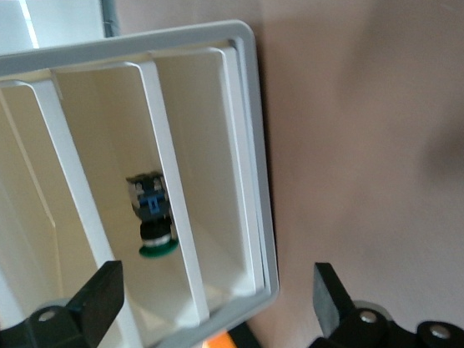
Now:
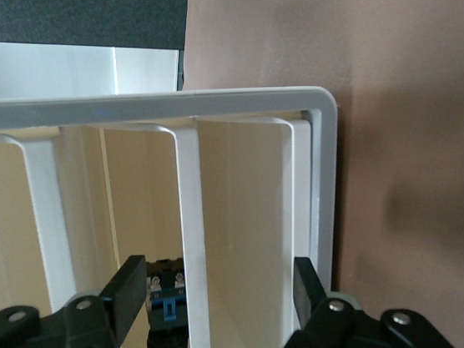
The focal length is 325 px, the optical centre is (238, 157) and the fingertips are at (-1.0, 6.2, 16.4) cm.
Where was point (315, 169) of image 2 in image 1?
[244, 87]
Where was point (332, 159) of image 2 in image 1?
[255, 76]
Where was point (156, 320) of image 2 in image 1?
[145, 214]
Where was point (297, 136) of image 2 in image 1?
[228, 60]
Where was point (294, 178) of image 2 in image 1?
[230, 95]
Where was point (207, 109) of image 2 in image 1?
[161, 45]
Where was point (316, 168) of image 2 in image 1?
[245, 86]
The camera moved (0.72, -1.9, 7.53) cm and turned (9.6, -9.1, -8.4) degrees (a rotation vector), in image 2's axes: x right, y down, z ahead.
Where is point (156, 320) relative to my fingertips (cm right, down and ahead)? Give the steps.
Match in image 1: (145, 214)
Lens distortion: small
With the camera's turn undone = (145, 214) rotated by (-9.6, 9.1, 8.4) degrees = (185, 258)
Shift in y = 258 - 320 = -62 px
Pixels from centre = 258 - 157 = 101 px
Depth = (focal length * move down - pixels from centre * move ahead) / shift = (325 * (-1.9) - 101 * 7.53) / (-62) = (-617.5 - 760.53) / (-62) = -1378.03 / (-62) = 22.2 cm
Right of the camera = (x - centre x) * depth / focal length = (156 - 238) * 22.2 / 325 = -5.6 cm
Down from the camera = (y - centre y) * depth / focal length = (320 - 157) * 22.2 / 325 = 11.1 cm
From the fingertips = (right, down, depth) - fingertips = (-5.6, 11.1, 22.2) - (-1.0, 6.2, 16.4) = (-4.6, 4.9, 5.8) cm
Would the fingertips close on that exact spot? no
